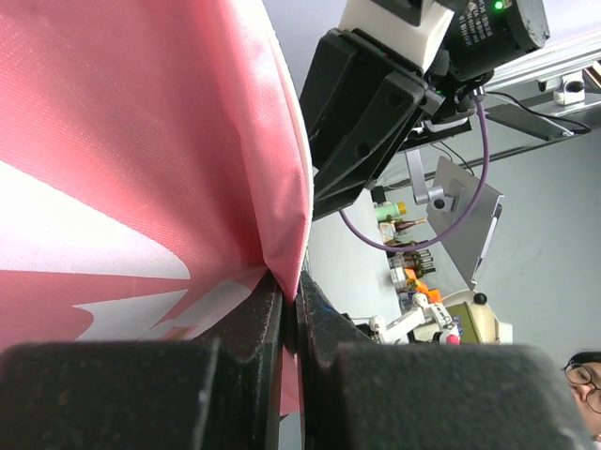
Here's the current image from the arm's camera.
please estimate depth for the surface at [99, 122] ~5.0 in
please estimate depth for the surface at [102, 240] ~5.6 in
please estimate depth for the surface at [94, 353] ~1.3 in
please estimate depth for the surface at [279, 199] ~4.6 in
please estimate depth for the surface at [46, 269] ~5.5 in
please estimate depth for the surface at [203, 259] ~6.1 in
